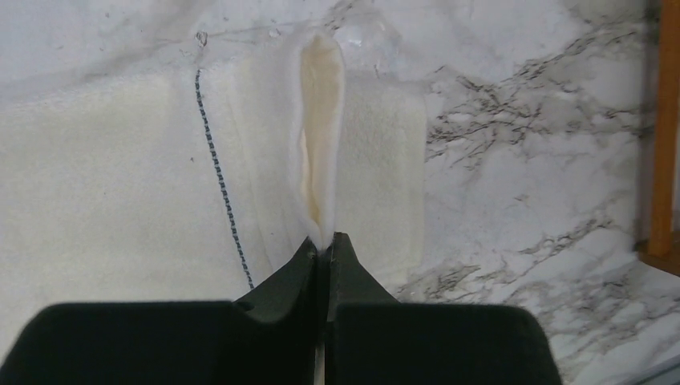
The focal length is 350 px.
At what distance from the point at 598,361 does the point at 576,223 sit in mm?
175

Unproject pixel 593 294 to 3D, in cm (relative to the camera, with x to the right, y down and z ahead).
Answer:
(24.7, 9.7, 33.9)

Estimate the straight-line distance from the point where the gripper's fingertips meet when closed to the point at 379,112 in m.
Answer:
0.119

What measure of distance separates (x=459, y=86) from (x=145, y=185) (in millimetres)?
219

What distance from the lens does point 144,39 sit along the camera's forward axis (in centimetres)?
19.1

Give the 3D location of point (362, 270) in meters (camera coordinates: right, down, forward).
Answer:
(0.006, 0.021, 0.099)

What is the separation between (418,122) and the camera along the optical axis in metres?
0.245

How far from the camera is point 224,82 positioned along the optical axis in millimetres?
206

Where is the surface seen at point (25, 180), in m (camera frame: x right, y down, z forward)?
(-0.178, -0.009, 0.192)

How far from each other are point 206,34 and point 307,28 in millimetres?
59

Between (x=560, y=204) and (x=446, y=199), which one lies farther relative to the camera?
(x=560, y=204)

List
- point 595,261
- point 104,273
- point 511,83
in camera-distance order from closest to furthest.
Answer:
point 104,273
point 511,83
point 595,261

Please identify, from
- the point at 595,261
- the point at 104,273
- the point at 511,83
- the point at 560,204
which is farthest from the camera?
the point at 595,261

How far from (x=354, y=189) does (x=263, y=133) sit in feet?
0.238

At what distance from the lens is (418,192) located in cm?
25.9

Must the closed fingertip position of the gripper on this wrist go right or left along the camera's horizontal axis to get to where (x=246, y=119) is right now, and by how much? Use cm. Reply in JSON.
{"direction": "left", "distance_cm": 5.2}

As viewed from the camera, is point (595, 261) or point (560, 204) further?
point (595, 261)

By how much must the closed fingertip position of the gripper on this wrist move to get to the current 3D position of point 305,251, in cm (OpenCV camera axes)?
(-0.5, 0.0, -3.3)

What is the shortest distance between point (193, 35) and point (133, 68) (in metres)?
0.038

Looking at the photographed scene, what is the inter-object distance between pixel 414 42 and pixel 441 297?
0.199 m

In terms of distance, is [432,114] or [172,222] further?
[432,114]

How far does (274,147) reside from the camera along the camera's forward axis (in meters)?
0.220

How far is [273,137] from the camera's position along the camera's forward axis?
0.218m

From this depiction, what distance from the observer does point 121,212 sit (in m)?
0.210

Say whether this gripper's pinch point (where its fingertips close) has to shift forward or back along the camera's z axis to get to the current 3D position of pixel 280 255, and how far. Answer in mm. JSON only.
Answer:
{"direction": "forward", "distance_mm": 90}

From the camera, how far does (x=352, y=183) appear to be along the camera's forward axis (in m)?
0.244

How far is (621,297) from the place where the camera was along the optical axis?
351 millimetres
